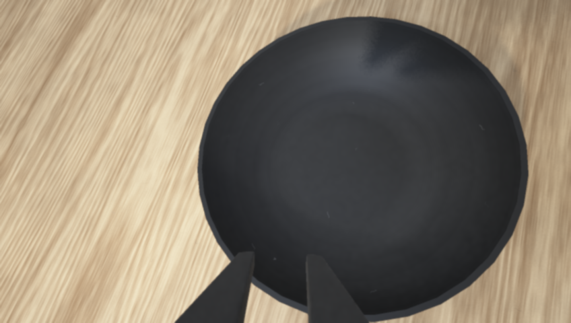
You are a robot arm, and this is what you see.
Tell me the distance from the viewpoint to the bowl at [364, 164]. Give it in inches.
7.9in
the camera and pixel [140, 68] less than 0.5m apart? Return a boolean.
true
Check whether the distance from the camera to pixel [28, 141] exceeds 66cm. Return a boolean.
false
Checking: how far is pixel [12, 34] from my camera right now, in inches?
12.9in
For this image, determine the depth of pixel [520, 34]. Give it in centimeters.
20.9cm
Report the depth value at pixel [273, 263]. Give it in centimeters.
17.2cm
